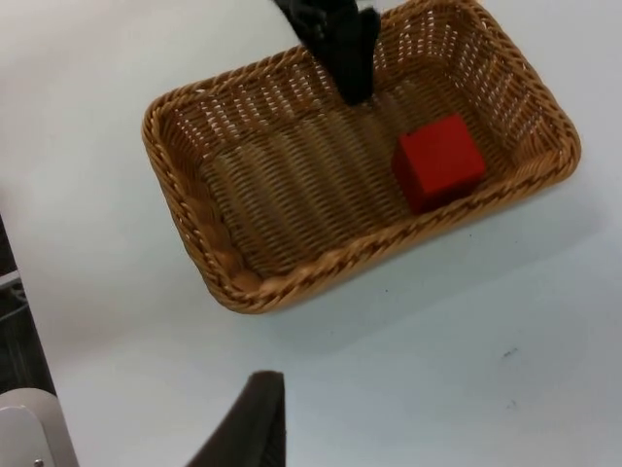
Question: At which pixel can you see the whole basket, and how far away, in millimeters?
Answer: (242, 195), 484 mm

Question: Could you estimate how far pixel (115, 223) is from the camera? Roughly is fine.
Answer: about 490 mm

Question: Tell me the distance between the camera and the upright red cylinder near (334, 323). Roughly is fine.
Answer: The camera can't see the upright red cylinder from here.

